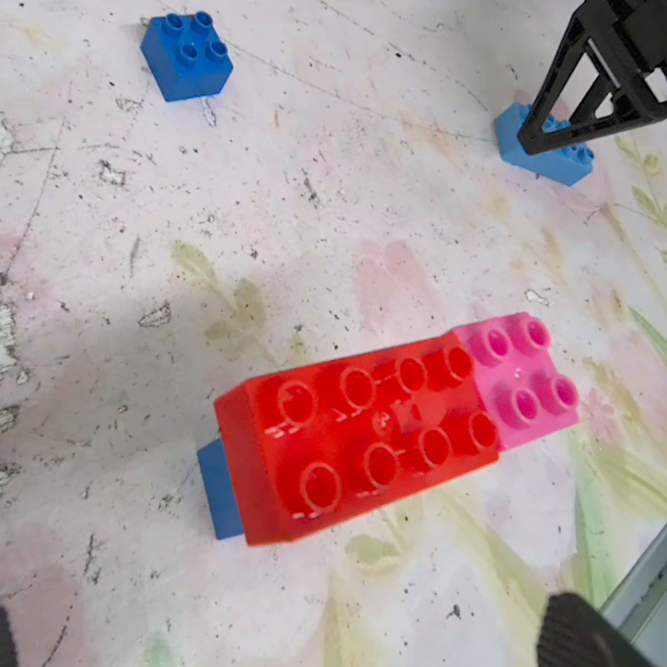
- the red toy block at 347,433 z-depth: 14 centimeters
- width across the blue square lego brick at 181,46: 4 centimeters
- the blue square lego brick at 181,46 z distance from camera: 29 centimeters
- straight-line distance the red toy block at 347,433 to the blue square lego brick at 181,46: 21 centimeters
